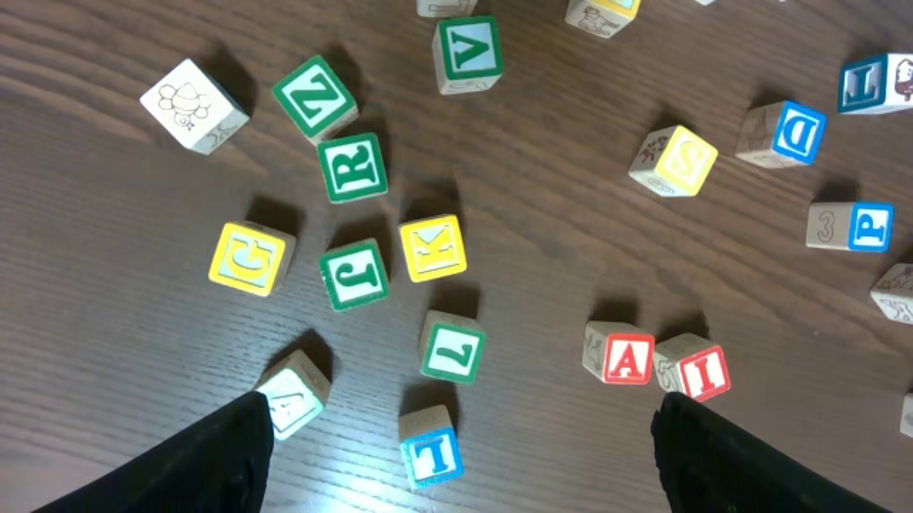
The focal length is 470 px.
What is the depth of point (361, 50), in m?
0.25
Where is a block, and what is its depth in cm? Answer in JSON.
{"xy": [189, 101], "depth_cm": 21.3}
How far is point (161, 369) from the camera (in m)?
0.25
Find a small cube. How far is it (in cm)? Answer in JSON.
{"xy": [430, 446], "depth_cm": 24.8}
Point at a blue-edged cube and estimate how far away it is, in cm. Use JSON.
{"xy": [785, 127], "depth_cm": 26.1}
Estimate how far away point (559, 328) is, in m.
0.29
